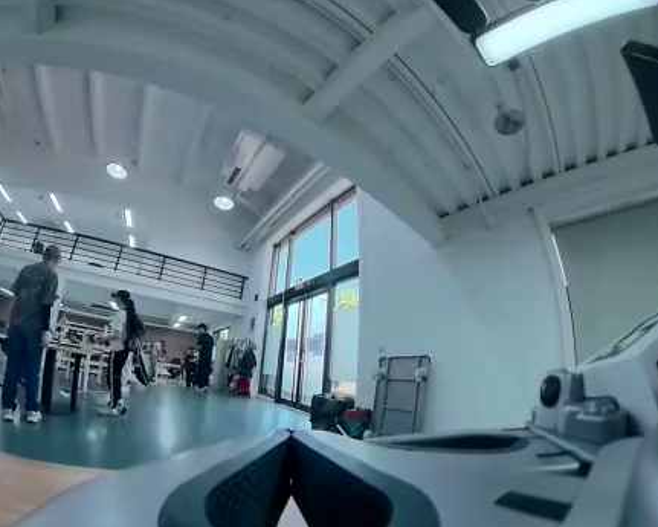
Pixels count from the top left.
Of the spot at (x=399, y=413) and the spot at (x=483, y=417), the more distant from the viewpoint is the spot at (x=399, y=413).
A straight line from the spot at (x=400, y=181) to the spot at (x=438, y=342) would be 166 centimeters long.
Looking at the spot at (x=354, y=147) and the spot at (x=400, y=181), the camera sits closer to the spot at (x=354, y=147).
